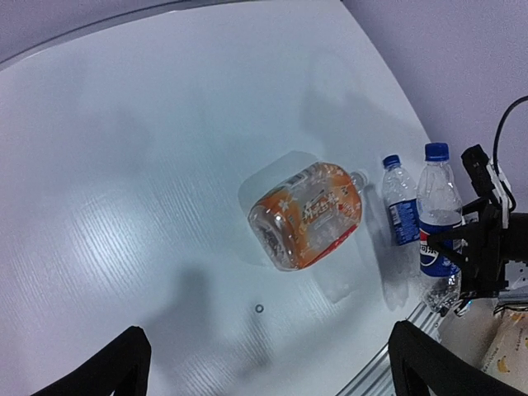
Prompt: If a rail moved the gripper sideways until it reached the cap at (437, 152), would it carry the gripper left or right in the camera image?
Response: Right.

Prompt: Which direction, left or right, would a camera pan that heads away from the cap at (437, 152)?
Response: Left.

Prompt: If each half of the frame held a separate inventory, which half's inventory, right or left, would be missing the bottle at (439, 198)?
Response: Left.

